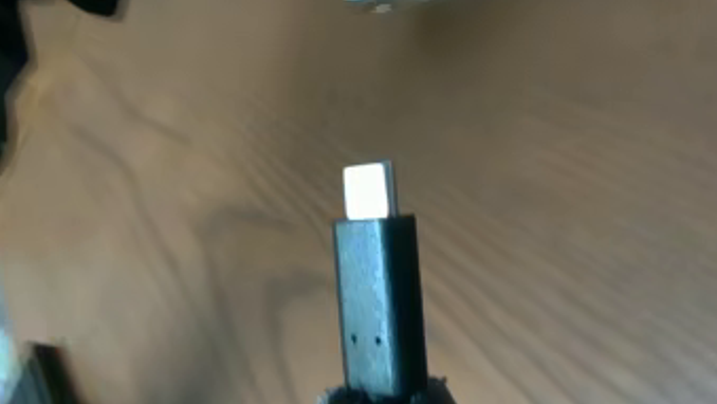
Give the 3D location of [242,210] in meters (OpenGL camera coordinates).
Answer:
(-0.067, -0.005, -0.396)

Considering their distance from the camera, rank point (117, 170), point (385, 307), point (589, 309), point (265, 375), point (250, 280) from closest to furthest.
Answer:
point (385, 307) → point (589, 309) → point (265, 375) → point (250, 280) → point (117, 170)

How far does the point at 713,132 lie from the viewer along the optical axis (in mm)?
204

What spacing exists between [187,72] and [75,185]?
0.195 metres

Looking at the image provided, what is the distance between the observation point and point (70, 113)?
0.700 meters

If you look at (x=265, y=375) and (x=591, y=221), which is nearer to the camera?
(x=591, y=221)

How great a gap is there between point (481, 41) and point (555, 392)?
146 mm

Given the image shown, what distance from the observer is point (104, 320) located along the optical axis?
50.0 cm

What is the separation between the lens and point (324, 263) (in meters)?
0.327

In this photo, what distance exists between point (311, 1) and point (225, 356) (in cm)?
20.8

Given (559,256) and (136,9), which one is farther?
(136,9)

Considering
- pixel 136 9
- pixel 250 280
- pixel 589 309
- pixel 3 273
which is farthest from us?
pixel 3 273

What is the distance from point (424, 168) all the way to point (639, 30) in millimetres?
103

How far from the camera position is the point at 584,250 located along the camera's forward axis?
0.226 m

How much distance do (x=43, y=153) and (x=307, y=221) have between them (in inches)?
19.55

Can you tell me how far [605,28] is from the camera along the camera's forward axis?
0.243 m

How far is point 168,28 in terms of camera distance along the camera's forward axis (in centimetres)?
56.2

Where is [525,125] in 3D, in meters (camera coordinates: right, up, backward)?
(0.063, 0.029, -0.259)

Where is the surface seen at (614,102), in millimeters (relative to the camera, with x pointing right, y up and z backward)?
(88, 34, -233)

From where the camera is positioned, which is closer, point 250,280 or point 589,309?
point 589,309

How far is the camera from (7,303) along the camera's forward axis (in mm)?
687

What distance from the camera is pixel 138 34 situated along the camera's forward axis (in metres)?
0.610

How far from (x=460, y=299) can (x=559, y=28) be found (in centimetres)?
11.0
